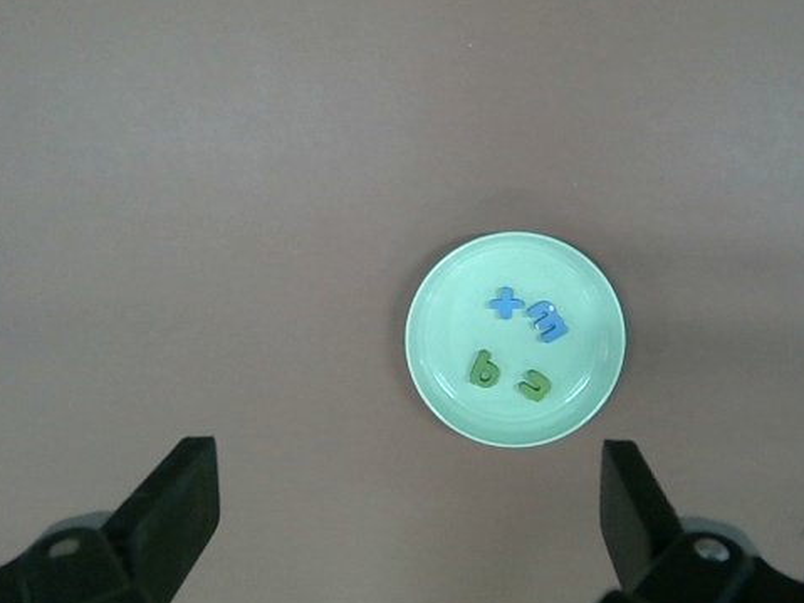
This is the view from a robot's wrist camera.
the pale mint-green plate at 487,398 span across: 20 centimeters
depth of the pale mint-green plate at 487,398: 62 centimeters
